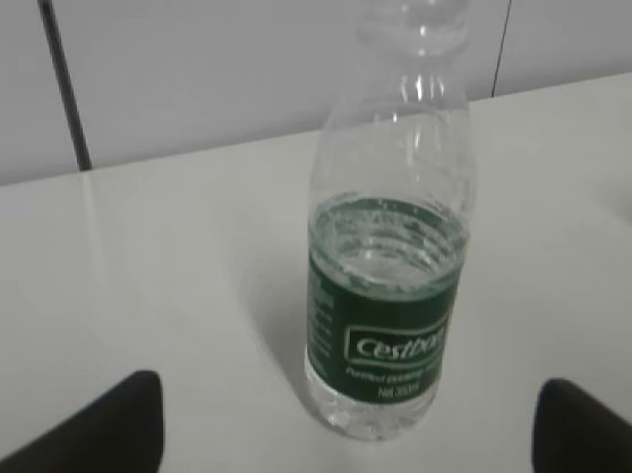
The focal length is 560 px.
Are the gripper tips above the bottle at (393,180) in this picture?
No
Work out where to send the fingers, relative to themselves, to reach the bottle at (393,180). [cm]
Right 1.3 centimeters, then up 3.0 centimeters, then forward 7.6 centimeters
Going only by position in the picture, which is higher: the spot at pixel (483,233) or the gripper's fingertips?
The spot at pixel (483,233)
